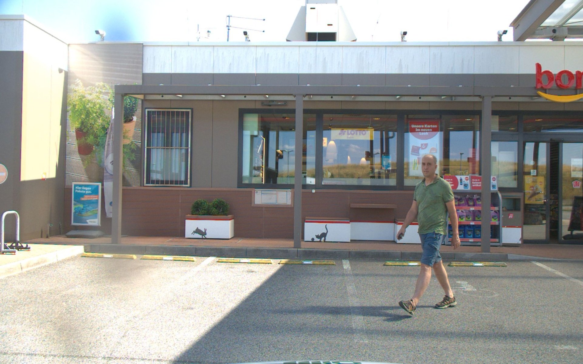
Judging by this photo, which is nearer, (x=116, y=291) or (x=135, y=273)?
(x=116, y=291)

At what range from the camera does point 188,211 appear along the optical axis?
11.4m

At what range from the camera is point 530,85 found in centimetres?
1110

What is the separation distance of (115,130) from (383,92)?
6139 millimetres

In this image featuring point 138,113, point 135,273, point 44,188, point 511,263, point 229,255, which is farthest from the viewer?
point 138,113

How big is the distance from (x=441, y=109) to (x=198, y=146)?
5.63 meters

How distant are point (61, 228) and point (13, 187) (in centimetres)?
176

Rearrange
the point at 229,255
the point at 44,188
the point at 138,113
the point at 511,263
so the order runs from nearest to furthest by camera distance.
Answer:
1. the point at 511,263
2. the point at 229,255
3. the point at 44,188
4. the point at 138,113

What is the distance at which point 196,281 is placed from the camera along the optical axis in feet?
23.6

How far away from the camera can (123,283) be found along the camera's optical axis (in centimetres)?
705

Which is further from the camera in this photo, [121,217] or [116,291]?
[121,217]

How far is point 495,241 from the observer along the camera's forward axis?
34.5 feet

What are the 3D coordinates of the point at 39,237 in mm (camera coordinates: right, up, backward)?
(-5494, -1200, -10470)

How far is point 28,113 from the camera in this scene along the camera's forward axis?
996cm

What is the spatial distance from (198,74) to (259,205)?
3.26 meters

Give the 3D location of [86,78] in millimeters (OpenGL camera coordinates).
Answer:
(-4934, 2263, -11564)

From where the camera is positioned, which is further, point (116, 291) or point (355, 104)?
point (355, 104)

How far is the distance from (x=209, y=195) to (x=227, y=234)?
1104 millimetres

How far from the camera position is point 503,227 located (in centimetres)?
1039

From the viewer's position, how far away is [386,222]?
1108 cm

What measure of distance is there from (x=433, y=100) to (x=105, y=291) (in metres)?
7.95

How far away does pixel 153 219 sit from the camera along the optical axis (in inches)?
447

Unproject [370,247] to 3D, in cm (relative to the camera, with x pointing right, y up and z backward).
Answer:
(147, -130, -972)
